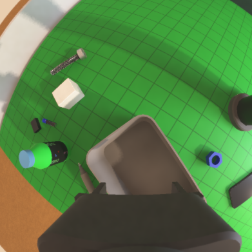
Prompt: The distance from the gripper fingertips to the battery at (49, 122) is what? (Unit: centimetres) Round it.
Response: roughly 26 centimeters

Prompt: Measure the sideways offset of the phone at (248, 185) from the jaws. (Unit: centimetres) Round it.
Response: right: 28 centimeters

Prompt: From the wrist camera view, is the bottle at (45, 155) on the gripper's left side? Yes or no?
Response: yes

